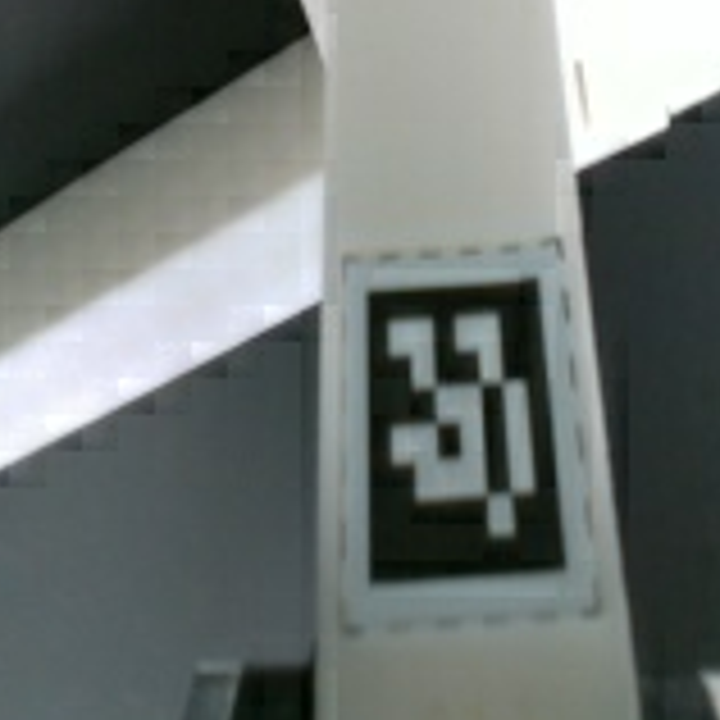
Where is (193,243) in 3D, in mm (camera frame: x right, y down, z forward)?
(-37, -15, 163)

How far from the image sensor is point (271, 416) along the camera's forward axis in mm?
238

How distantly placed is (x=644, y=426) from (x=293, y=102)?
0.14 metres

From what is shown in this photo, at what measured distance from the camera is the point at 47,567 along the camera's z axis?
0.926 ft

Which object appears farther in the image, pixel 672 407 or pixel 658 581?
pixel 658 581

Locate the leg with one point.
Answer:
[457,243]

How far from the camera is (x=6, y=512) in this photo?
0.873ft

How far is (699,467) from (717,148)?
0.09m

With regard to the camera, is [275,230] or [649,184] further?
[649,184]

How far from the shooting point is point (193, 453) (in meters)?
0.25

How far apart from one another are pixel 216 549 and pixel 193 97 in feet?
0.39

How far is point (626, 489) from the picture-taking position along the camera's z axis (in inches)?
9.92

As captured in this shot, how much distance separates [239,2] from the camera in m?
0.17

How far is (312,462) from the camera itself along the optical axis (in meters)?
0.25

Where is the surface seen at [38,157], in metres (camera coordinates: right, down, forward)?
(-0.082, -0.029, 0.192)

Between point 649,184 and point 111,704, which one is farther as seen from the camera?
point 111,704

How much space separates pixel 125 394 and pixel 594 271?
129 mm

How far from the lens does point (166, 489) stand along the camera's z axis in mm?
258
